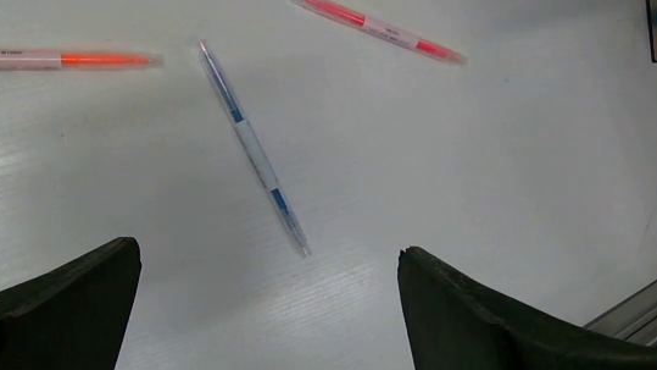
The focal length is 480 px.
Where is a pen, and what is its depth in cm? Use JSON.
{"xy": [252, 145], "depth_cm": 30.4}
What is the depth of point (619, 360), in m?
0.057
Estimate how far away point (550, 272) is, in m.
0.444
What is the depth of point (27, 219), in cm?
25.4
